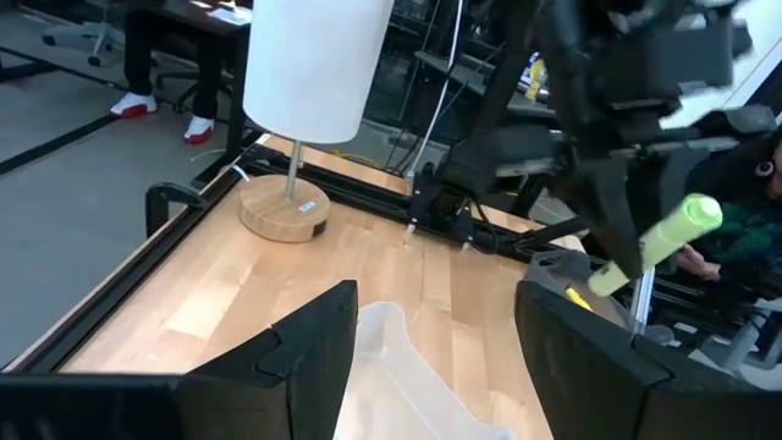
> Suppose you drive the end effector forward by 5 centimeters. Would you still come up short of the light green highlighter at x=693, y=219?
yes
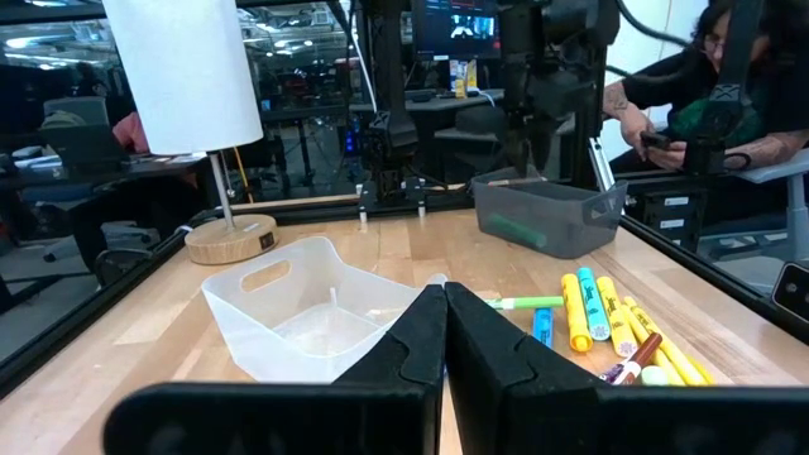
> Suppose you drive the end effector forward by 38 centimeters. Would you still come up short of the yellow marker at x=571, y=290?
no
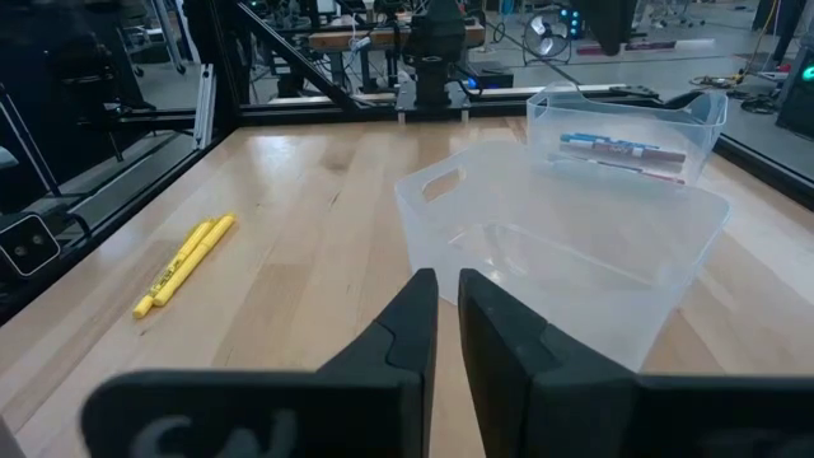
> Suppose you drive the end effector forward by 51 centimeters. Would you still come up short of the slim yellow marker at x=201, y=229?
no
